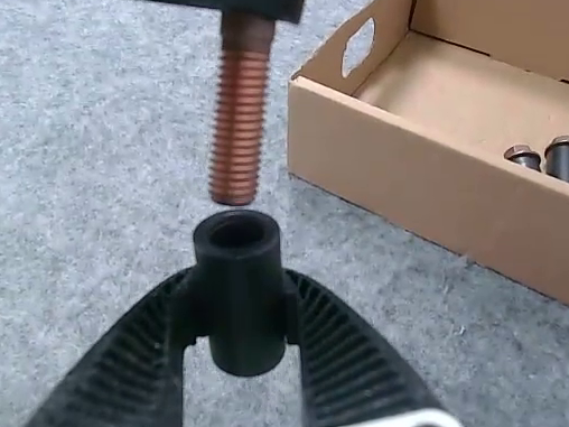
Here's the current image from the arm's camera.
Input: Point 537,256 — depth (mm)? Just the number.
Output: 227
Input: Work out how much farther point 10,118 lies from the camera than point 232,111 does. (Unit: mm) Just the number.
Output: 227
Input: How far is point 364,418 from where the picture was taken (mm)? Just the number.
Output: 84
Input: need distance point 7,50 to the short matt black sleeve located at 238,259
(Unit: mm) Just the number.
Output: 358
